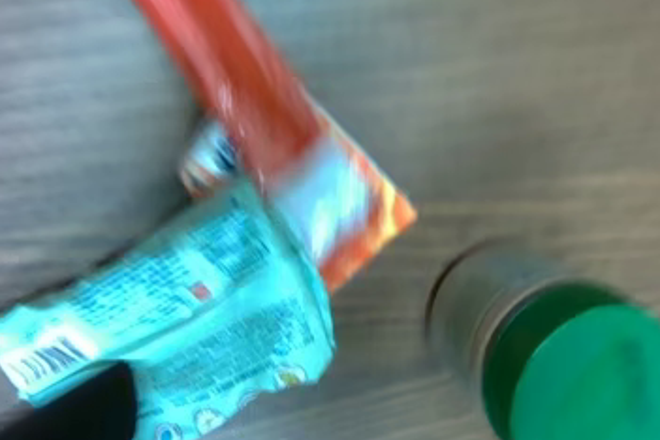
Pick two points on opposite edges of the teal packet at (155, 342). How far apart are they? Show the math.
True span ~ 6.5 cm
Edges: (114, 263), (203, 433)
Span in pixels = sqrt((203 - 114)**2 + (433 - 263)**2) = 192 px
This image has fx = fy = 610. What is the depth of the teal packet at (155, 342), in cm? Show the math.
Depth = focal length * true span / span in pixels = 610 * 6.5 / 192 = 20.7 cm
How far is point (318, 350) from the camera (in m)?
0.206
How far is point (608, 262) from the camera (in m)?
0.294
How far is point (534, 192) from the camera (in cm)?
27.7
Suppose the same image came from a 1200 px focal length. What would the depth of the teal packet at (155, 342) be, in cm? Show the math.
Depth = focal length * true span / span in pixels = 1200 * 6.5 / 192 = 40.6 cm
